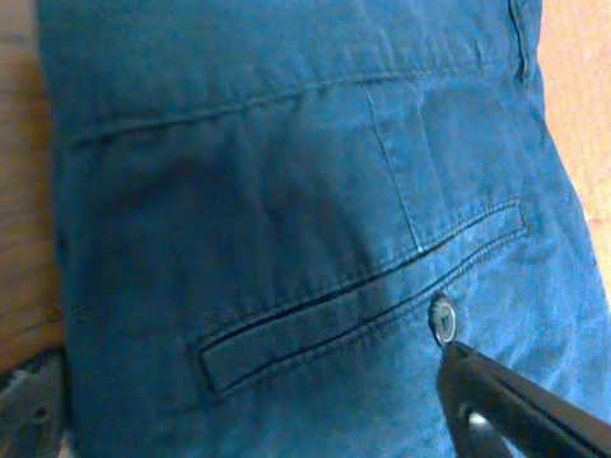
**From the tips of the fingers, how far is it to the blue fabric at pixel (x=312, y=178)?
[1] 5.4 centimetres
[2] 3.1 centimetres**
[1] 5.4 centimetres

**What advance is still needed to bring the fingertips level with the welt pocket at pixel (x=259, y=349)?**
0.8 centimetres.

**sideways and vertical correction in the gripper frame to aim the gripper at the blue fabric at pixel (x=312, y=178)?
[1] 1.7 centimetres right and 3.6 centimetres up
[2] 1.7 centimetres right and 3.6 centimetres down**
[1] 1.7 centimetres right and 3.6 centimetres up

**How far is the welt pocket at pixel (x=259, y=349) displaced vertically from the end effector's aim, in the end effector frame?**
0.2 centimetres up.

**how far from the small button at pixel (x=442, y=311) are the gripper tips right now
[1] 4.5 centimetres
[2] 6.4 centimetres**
[2] 6.4 centimetres

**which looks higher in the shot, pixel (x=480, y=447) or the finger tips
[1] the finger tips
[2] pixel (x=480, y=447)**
[1] the finger tips

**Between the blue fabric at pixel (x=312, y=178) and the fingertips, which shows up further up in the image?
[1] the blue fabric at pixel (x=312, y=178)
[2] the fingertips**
[1] the blue fabric at pixel (x=312, y=178)

